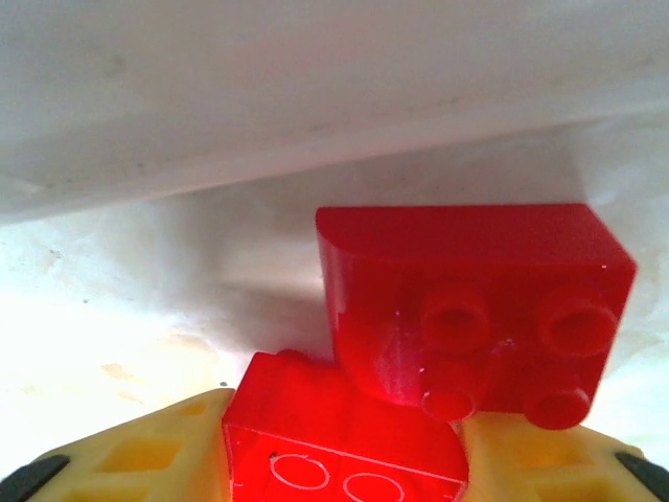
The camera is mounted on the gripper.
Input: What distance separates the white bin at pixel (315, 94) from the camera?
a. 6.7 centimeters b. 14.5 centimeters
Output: a
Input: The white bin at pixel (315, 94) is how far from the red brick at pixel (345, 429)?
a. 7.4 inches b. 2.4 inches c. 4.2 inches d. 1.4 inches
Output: b
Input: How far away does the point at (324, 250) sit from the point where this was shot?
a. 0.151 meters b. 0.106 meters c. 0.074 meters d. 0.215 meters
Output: c
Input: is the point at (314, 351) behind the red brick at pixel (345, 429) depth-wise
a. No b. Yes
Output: b
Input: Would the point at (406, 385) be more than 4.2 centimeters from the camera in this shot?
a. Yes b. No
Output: a
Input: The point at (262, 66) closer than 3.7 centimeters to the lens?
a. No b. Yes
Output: a
